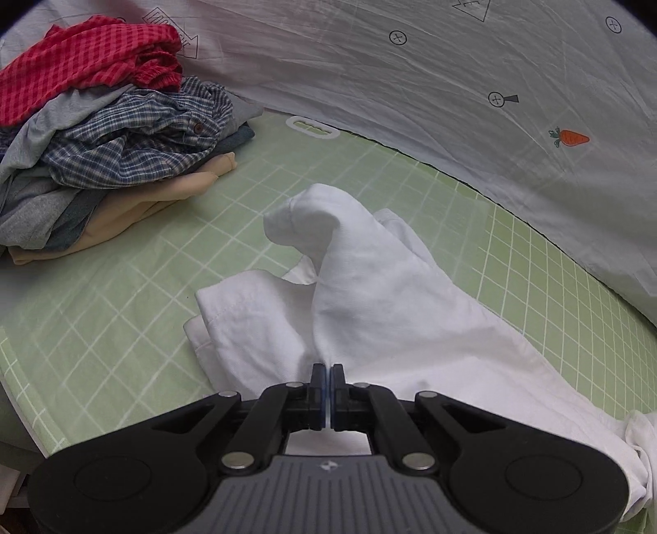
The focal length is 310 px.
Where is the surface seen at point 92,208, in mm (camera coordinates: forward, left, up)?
(248, 251, 100)

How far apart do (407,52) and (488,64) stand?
135 millimetres

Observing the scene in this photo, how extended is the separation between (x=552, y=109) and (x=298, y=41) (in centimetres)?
44.5

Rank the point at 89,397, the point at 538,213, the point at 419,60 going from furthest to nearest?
the point at 538,213 > the point at 419,60 > the point at 89,397

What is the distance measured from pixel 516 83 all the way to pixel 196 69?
55.7 cm

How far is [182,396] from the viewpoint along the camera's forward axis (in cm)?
22.4

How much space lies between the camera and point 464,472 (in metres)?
0.054

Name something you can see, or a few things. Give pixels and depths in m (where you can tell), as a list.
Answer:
- blue plaid shirt (144,136): 0.252 m
- white garment (370,296)
- light sheet (411,82): 0.405 m
- green mat (136,288): 0.265 m

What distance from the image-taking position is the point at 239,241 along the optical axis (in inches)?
12.37

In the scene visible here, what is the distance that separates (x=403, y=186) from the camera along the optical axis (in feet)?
1.379

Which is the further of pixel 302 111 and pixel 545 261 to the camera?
pixel 302 111

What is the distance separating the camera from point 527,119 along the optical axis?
36.0 centimetres

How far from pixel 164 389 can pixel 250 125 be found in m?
0.431

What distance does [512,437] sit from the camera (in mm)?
62

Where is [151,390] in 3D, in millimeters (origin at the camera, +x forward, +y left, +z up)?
(221, 147, -74)

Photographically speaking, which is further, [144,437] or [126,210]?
[126,210]

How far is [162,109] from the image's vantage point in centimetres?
24.4

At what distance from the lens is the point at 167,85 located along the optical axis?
0.269m
